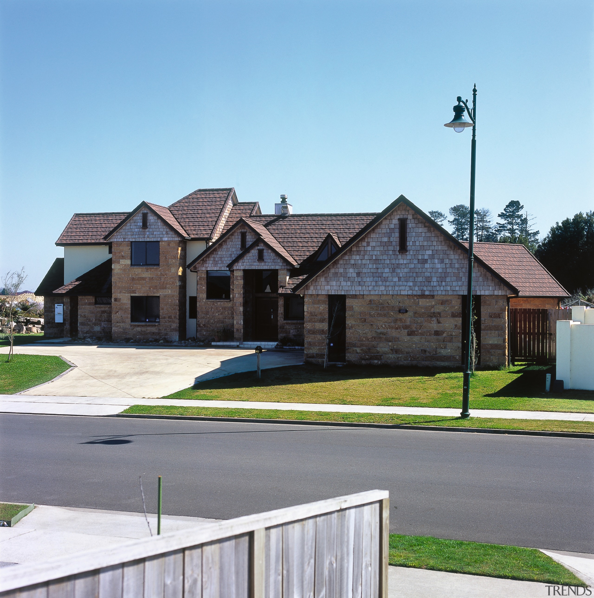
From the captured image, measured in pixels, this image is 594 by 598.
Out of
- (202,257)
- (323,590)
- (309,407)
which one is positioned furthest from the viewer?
(202,257)

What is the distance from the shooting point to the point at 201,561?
3543 mm

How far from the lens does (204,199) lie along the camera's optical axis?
129 ft

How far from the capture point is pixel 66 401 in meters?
18.9

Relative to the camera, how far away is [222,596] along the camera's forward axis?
364 cm

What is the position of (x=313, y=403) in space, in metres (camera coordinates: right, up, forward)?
(0.49, -3.09, 17.78)

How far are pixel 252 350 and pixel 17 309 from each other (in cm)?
1478

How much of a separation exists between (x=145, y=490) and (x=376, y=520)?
5.65m

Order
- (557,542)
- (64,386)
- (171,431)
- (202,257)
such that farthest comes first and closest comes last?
(202,257)
(64,386)
(171,431)
(557,542)

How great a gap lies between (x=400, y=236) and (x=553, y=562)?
60.2 ft

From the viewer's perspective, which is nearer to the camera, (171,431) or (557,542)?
(557,542)

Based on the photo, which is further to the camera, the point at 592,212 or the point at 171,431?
the point at 592,212

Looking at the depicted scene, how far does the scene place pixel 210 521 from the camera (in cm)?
775

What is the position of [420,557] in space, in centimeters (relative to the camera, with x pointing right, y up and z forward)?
(131, -275, 641)

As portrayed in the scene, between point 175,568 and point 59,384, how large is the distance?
19989mm

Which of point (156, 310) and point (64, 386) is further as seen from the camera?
point (156, 310)

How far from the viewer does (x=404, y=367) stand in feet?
76.9

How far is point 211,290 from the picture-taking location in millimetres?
34906

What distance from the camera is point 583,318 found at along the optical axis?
24.1 meters

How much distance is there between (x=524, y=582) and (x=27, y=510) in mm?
6184

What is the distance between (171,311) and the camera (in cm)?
3547

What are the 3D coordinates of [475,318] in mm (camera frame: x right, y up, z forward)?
(7013, -748, 23750)

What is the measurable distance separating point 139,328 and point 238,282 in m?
7.17
